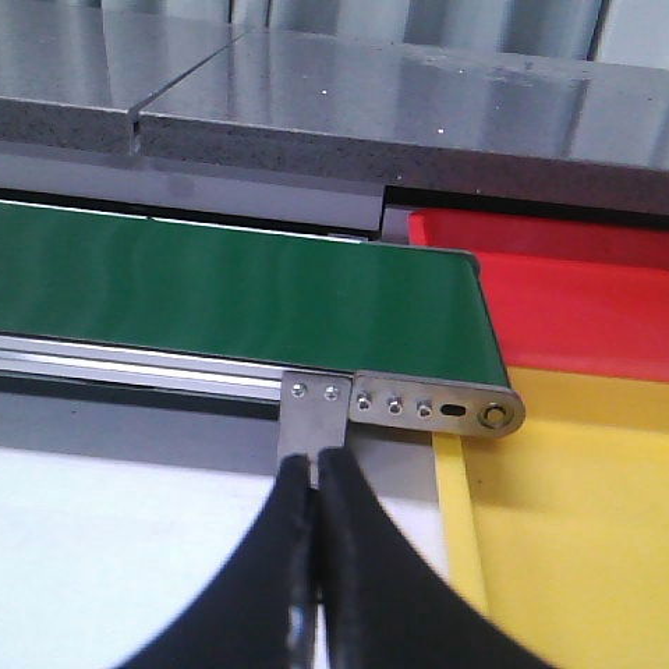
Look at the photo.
In the left-right direction, the yellow tray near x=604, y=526 is displaced from the claw by 14.0 cm to the right.
Moving straight along its axis, the tool tip reaches the level of the yellow tray after 18.6 cm.
The vertical component of the yellow tray's offset from the gripper axis, in the wrist image, is 14.4 cm down.
